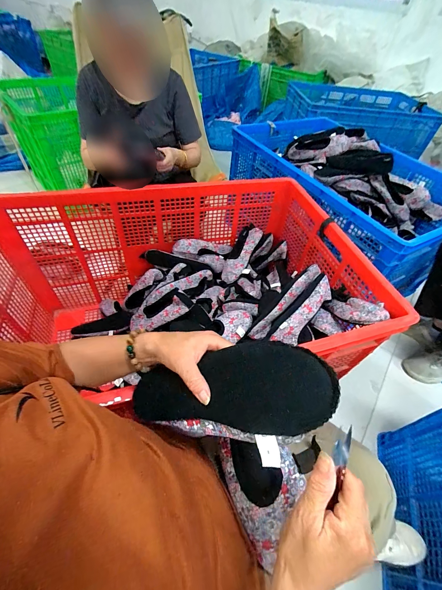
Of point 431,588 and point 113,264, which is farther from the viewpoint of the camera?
point 113,264

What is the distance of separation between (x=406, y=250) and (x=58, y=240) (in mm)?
1142

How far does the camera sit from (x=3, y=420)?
0.207 meters

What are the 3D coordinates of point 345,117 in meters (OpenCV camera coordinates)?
(0.973, -1.386, 2.021)

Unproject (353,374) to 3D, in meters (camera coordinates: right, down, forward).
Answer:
(0.543, 0.324, 1.062)

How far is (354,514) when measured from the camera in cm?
21.5

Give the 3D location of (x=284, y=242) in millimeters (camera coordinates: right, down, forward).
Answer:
(252, -207, 1026)

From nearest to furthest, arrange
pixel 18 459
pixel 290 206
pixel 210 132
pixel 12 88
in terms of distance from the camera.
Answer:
pixel 18 459 < pixel 290 206 < pixel 12 88 < pixel 210 132

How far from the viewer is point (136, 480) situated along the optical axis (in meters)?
0.239

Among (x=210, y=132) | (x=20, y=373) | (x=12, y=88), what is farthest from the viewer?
(x=210, y=132)

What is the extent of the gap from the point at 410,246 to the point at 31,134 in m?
1.806

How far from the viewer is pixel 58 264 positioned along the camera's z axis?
3.137 feet

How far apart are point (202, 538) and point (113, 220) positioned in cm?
87.3

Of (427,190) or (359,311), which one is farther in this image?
(427,190)

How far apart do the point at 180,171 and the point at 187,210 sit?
369 mm

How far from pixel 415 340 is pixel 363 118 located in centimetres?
188.1

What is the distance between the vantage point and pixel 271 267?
3.566 feet

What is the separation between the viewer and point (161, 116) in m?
1.027

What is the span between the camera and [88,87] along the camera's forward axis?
3.116 feet

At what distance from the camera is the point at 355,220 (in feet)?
2.971

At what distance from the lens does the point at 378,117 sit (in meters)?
2.091

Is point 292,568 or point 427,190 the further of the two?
point 427,190

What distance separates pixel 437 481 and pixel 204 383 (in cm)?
75.3
